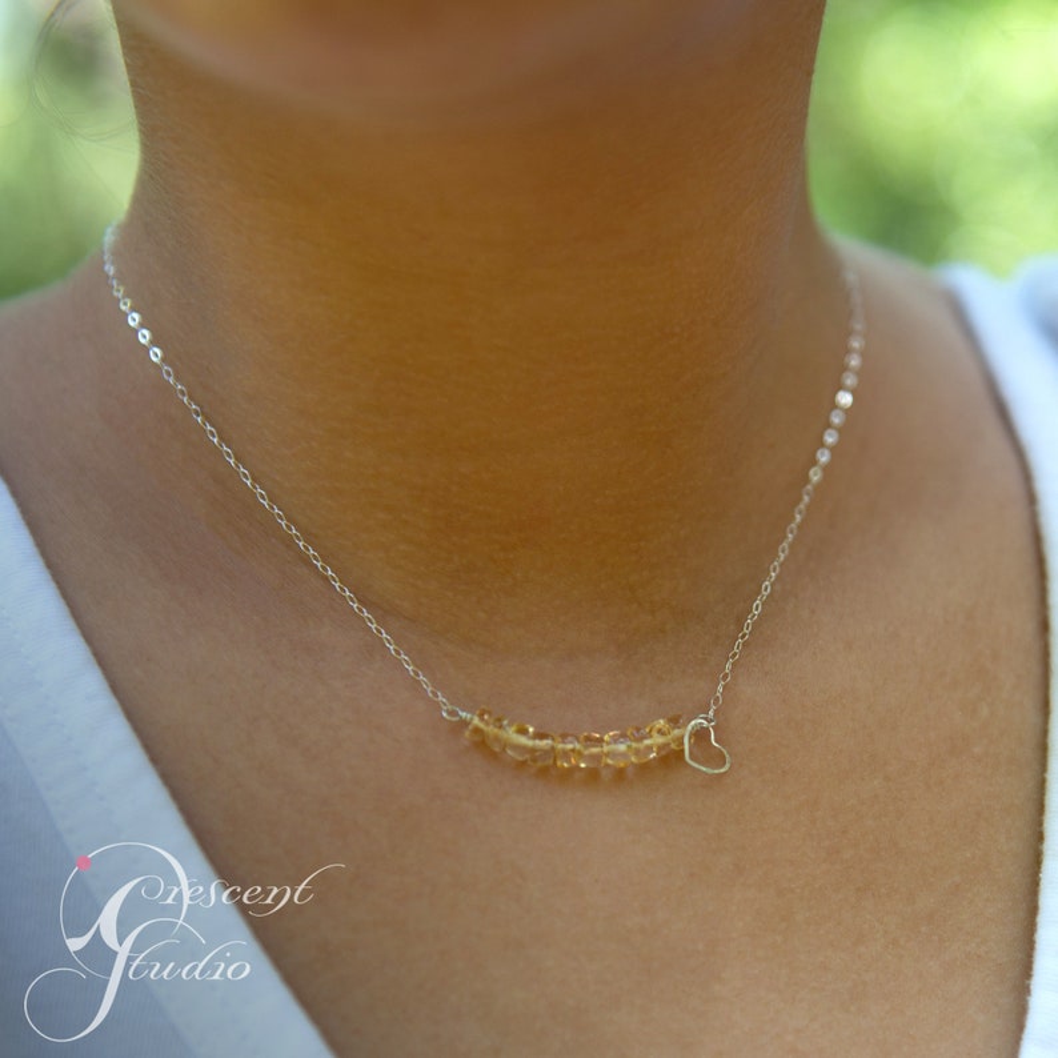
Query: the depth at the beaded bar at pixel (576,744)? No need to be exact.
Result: 29 centimetres
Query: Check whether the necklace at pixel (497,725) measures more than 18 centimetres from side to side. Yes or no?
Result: no
